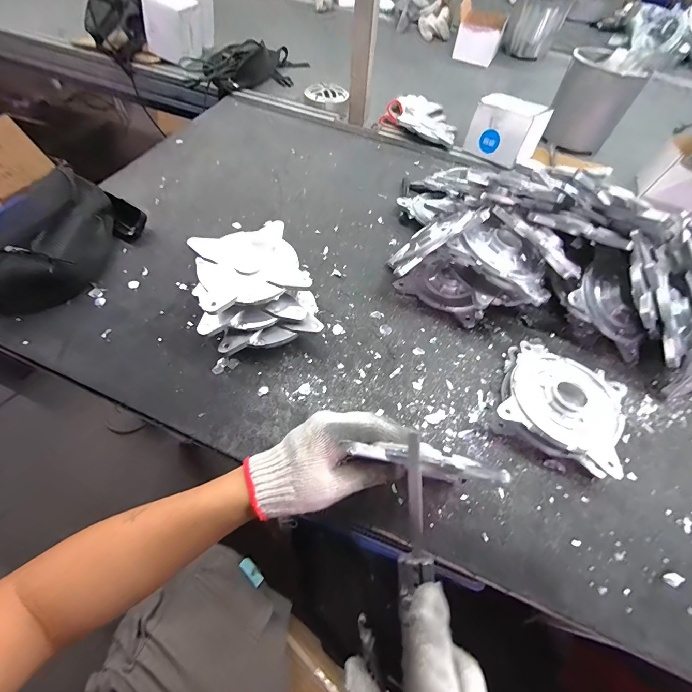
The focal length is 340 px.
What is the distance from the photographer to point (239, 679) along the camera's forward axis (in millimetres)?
389

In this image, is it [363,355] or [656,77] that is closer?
[363,355]

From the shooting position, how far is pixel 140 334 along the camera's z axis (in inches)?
19.12

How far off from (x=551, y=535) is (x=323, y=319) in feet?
1.31

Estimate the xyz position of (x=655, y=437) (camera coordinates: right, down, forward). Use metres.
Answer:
(0.417, 0.124, 0.452)

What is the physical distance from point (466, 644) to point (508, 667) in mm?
95

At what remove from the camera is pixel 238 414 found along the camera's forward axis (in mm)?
437

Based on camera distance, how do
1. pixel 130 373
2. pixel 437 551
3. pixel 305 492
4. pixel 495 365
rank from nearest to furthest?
pixel 305 492
pixel 437 551
pixel 130 373
pixel 495 365

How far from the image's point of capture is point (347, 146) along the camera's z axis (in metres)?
0.77

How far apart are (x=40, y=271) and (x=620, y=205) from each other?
0.81 m

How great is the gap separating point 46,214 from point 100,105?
1918 millimetres

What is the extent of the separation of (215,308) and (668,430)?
2.065 feet

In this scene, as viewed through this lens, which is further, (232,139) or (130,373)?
(232,139)

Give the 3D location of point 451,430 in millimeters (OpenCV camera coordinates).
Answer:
(140, 112, 445)

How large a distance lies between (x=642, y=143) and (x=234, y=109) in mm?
1263

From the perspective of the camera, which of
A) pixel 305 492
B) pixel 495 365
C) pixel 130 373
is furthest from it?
pixel 495 365

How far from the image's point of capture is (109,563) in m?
0.28

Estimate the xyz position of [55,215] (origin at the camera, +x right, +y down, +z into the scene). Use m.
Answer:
(-0.432, -0.194, 0.498)

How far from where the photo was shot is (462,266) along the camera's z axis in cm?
52.2

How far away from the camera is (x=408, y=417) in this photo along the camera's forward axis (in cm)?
45.2

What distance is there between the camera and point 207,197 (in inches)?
25.41

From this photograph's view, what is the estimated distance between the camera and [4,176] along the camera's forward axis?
4.007 feet

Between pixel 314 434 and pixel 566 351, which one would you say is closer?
pixel 314 434
